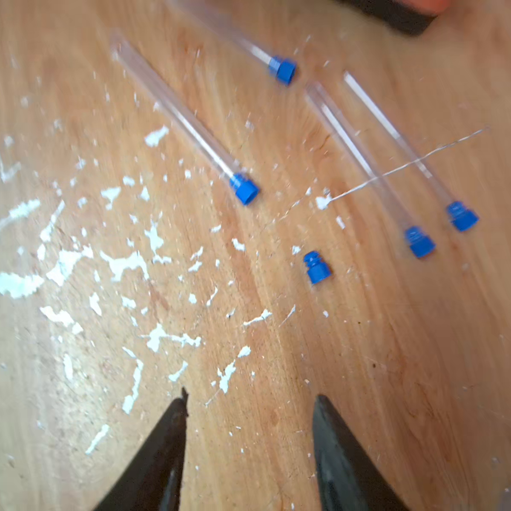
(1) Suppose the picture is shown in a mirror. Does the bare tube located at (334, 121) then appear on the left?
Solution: yes
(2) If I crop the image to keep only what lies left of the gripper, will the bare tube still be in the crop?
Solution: no
